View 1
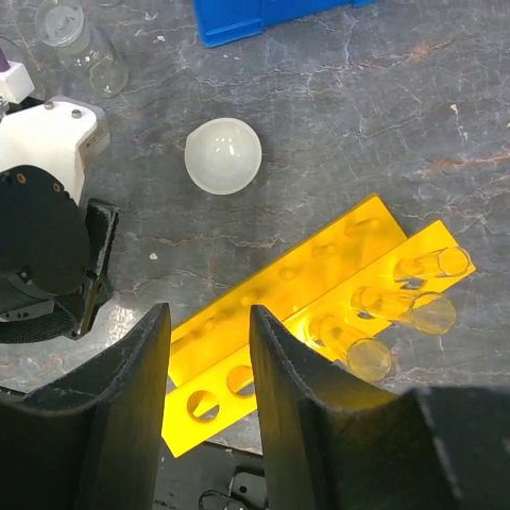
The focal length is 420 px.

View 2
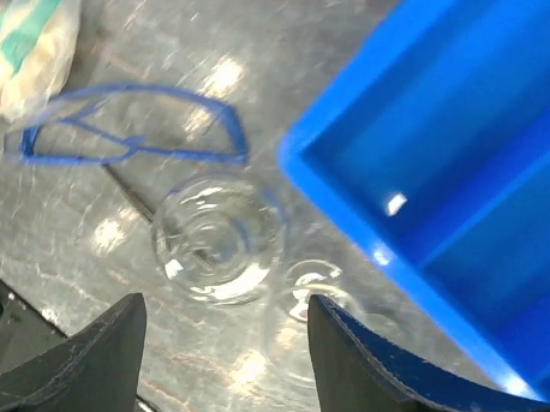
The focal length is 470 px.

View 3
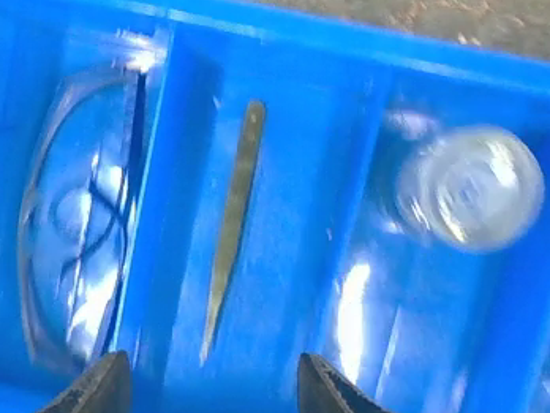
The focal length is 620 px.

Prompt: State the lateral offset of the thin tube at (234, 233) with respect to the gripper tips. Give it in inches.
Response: 0.4 to the right

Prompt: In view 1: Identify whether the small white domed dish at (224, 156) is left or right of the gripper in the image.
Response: right

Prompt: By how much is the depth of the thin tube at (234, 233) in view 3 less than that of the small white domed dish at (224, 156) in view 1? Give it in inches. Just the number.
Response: 2.4

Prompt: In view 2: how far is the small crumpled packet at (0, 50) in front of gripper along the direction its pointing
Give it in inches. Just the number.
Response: 6.5

